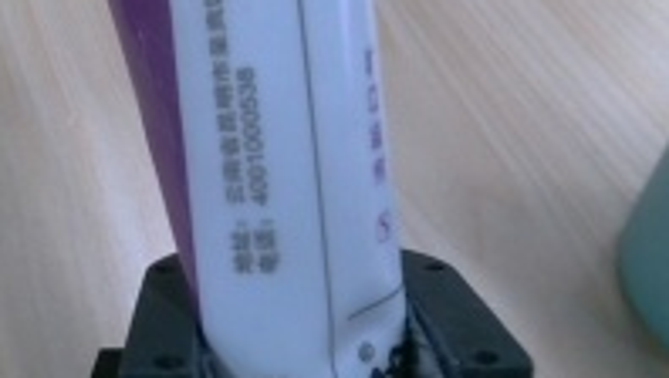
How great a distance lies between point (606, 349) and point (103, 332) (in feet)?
0.428

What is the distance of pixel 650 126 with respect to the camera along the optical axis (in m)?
0.253

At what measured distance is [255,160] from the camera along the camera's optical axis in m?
0.070

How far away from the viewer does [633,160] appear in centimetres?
24.3

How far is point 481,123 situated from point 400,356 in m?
0.173

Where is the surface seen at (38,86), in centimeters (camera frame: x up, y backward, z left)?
(3.4, -23.5, 9.7)

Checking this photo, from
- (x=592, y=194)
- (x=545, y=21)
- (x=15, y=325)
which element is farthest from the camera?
(x=545, y=21)

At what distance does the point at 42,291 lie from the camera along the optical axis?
18.6 cm

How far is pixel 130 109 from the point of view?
0.763 feet

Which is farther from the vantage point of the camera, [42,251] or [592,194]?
[592,194]

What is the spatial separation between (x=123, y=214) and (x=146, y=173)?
0.054 feet

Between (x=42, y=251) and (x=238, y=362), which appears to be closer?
(x=238, y=362)

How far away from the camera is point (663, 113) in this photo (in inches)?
10.14

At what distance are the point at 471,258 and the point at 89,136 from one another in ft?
0.394

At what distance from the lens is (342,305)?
7.5cm

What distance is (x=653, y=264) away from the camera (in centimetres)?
19.4

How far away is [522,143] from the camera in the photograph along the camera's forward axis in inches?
9.51

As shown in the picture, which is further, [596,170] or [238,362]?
[596,170]

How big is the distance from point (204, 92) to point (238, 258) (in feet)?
0.054

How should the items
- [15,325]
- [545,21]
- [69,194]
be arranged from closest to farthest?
[15,325] < [69,194] < [545,21]

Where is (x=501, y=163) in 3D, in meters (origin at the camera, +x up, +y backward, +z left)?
(0.007, -0.235, -0.050)

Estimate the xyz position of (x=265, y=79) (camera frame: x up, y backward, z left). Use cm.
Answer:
(1.0, -7.0, 0.7)

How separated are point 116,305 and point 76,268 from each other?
1.7 centimetres
